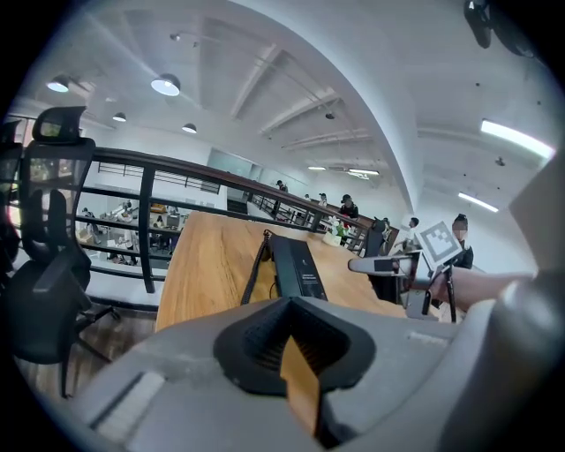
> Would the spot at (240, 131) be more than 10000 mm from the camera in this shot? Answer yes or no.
No.
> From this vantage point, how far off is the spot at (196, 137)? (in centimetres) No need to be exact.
433 cm.
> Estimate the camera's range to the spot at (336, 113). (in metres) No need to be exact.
2.53 m.
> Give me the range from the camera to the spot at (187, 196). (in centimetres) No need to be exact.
442 cm.
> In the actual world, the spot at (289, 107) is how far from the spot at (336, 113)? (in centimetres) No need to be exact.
153 cm.
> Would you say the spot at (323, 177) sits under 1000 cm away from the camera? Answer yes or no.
Yes.
